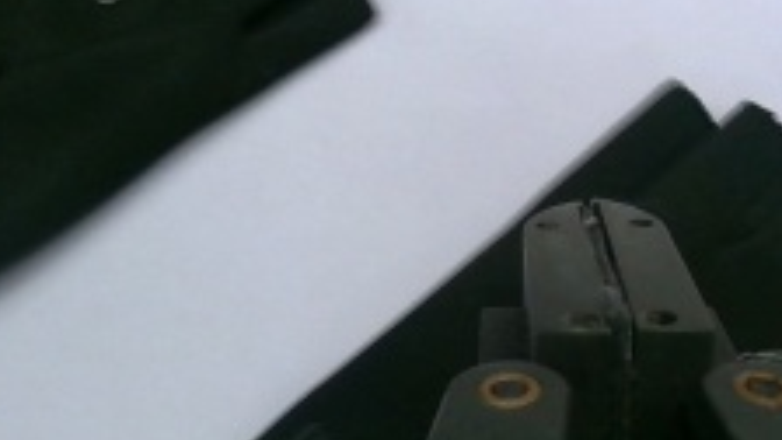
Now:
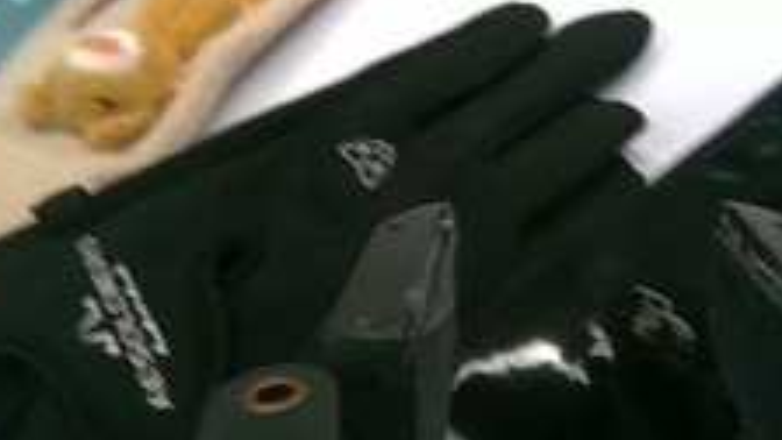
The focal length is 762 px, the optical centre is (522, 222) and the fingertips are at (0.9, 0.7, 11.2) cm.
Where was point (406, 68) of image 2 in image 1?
out of view
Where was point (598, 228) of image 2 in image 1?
[318, 28]
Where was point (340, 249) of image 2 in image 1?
[79, 55]
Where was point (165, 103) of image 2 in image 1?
out of view
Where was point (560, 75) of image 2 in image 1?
out of view
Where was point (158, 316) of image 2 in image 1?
out of view
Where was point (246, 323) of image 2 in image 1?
out of view
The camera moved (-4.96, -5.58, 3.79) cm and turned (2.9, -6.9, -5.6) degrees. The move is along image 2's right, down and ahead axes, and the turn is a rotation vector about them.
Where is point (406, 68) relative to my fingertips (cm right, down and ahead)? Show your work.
In image 1: out of view, so can't triangulate
Depth ≈ 23.3 cm
Right of the camera = (x − centre x) × depth ÷ focal length = (406 − 522) × 23.3 ÷ 762 = -3.5 cm
Down from the camera = (y − centre y) × depth ÷ focal length = (68 − 222) × 23.3 ÷ 762 = -4.7 cm
From the fingertips = (right, down, depth) − fingertips = (-3.5, -4.7, 23.3) − (0.9, 0.7, 11.2) = (-4.4, -5.4, 12.1) cm
If I closed now, would that point be between the fingertips? no
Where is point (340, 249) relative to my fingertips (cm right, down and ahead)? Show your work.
In image 1: (79, 55)
Lens distortion: small
Without the rotation = (79, 55) rotated by (-2.9, 6.9, 5.6) degrees = (213, 68)
Shift in y = 68 − 249 = -181 px
Pixels from centre = 68 − 222 = -154 px
Depth = (focal length × move down − pixels from centre × move ahead) ÷ shift = (762 × (-5.58) − (-154) × 3.79) ÷ (-181) = (-4251.96 − (-583.66)) ÷ (-181) = -3668.3 ÷ (-181) = 20.3 cm
Right of the camera = (x − centre x) × depth ÷ focal length = (340 − 522) × 20.3 ÷ 762 = -4.8 cm
Down from the camera = (y − centre y) × depth ÷ focal length = (249 − 222) × 20.3 ÷ 762 = 0.7 cm
From the fingertips = (right, down, depth) − fingertips = (-4.8, 0.7, 20.3) − (0.9, 0.7, 11.2) = (-5.7, 0.0, 9.1) cm
If I closed now, would that point be between the fingertips? no
